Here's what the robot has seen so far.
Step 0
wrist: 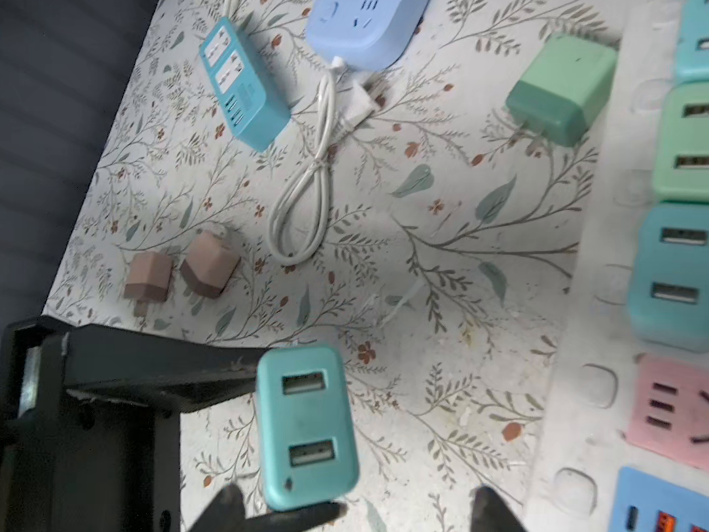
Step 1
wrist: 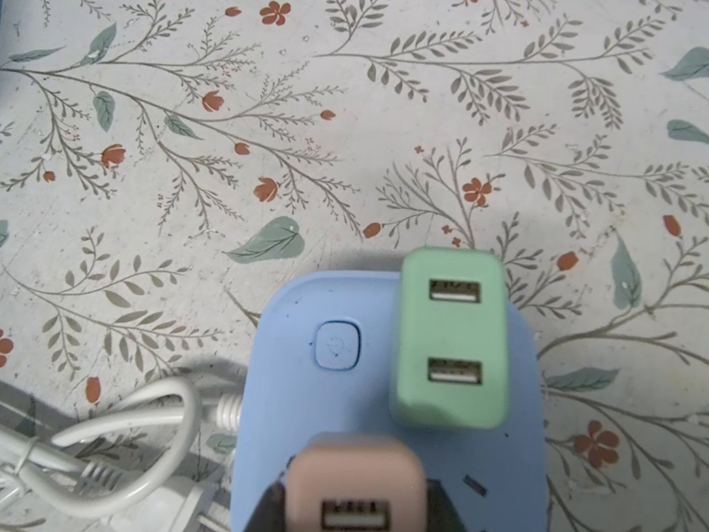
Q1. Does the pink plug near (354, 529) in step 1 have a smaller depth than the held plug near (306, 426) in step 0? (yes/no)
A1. yes

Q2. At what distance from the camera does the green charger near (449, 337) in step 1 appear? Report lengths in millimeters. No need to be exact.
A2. 104

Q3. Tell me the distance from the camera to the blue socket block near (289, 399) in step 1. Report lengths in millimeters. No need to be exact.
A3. 145

